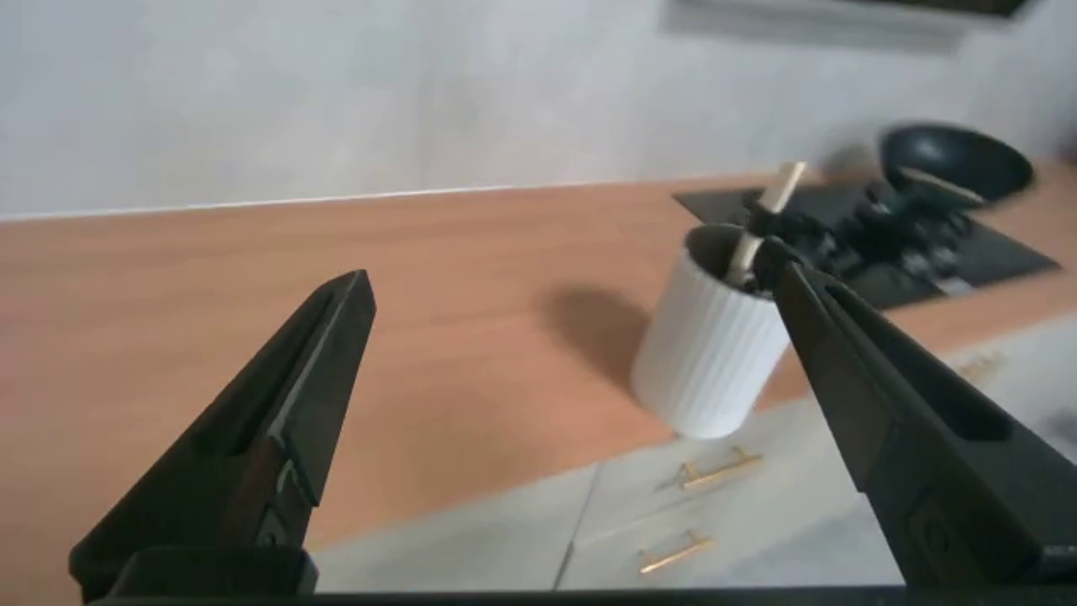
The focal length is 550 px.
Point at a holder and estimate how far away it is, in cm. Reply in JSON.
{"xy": [707, 344], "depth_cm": 56.0}
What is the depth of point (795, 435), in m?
0.879
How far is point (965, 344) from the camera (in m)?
0.865
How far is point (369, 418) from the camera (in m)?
0.558
